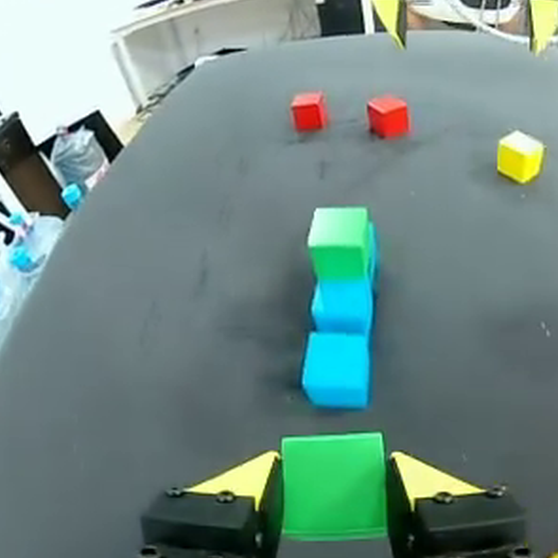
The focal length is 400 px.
1. If the yellow cube at pixel (x=519, y=152) slid into the red cube at pixel (x=384, y=110), which way would the red cube at pixel (x=384, y=110) get knocked from the camera's view, left or right?
Left
2. After turning the image 90 degrees counterclockwise, is the blue cube at pixel (x=339, y=356) below or above the yellow cube at pixel (x=519, y=152)?
Below
3. If the camera may only move in a straight line, which of the blue cube at pixel (x=339, y=356) or the green cube at pixel (x=335, y=473) is the longer trip to bump?
The blue cube
